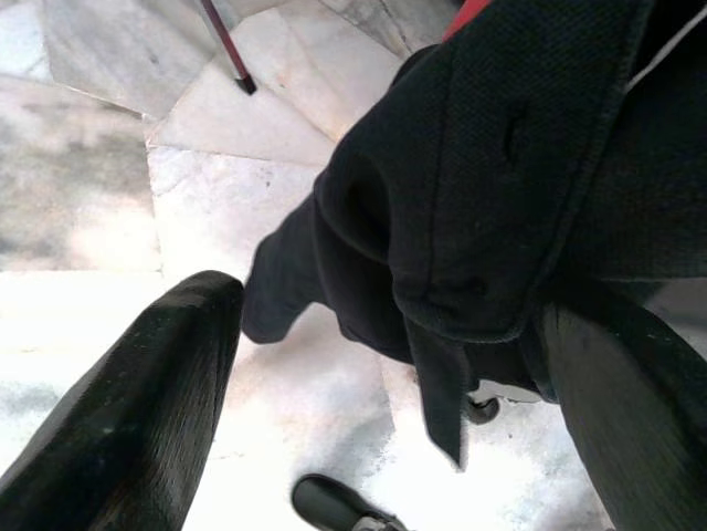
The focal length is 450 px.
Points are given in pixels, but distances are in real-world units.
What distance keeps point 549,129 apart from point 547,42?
1.3 centimetres

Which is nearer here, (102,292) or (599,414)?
(599,414)

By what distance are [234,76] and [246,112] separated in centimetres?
6.8

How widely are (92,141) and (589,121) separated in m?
0.811

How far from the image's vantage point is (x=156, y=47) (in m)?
0.769

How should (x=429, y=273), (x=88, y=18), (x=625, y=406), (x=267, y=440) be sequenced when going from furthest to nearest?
(x=88, y=18) > (x=267, y=440) > (x=429, y=273) > (x=625, y=406)

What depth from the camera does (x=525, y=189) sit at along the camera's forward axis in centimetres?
7.9

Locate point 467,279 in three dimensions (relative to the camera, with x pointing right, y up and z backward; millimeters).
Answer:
(23, -3, -95)

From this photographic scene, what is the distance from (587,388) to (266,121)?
79.0 cm

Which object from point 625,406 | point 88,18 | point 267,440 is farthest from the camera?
point 88,18

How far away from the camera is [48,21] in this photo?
0.740 meters

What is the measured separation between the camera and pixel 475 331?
0.098 metres

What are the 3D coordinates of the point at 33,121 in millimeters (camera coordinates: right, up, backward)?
(-514, 230, -697)

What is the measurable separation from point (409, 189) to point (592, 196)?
0.107 ft

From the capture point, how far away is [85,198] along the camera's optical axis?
27.04 inches

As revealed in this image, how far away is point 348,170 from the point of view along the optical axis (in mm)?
96

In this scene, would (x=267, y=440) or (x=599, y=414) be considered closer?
(x=599, y=414)

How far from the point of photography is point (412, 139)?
8.2 cm

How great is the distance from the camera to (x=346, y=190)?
0.332ft

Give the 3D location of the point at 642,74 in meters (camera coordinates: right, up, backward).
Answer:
(0.043, 0.029, -0.067)

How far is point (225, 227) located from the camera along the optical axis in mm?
722
